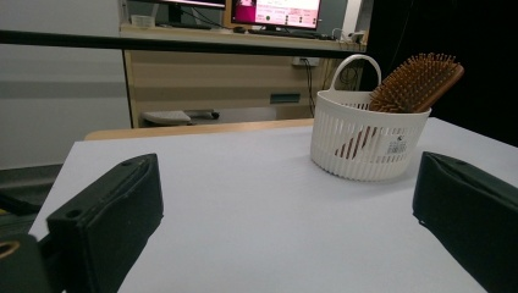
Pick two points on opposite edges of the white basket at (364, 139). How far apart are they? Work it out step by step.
True size ≈ 14.3 cm
Opposite edges: (317, 101), (416, 143)
Size in the image = sqrt((416 - 317)^2 + (143 - 101)^2) = 108 px
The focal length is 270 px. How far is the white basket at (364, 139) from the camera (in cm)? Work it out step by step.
Depth = focal length * true size / size in the image = 270 * 14.3 / 108 = 35.8 cm
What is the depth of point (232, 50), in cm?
112.0
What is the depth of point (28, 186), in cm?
128.6
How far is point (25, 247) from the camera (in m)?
0.05
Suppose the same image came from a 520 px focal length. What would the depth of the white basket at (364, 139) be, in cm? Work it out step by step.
Depth = focal length * true size / size in the image = 520 * 14.3 / 108 = 68.9 cm
